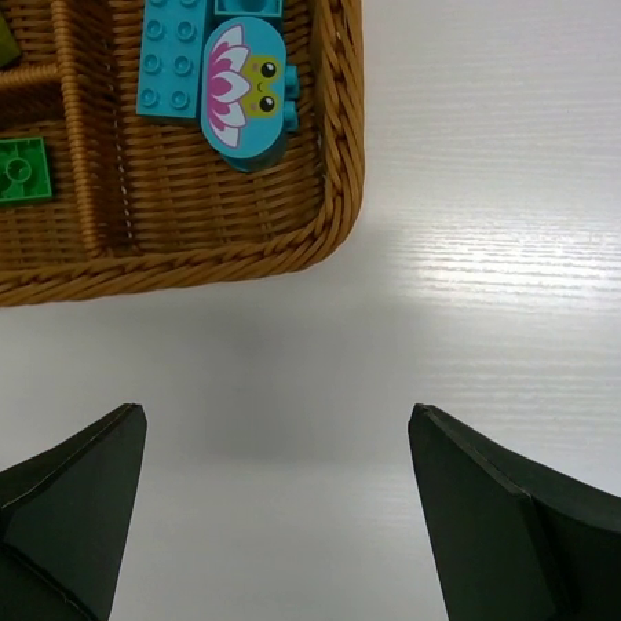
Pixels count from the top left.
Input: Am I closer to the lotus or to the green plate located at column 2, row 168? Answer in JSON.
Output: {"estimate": "lotus"}
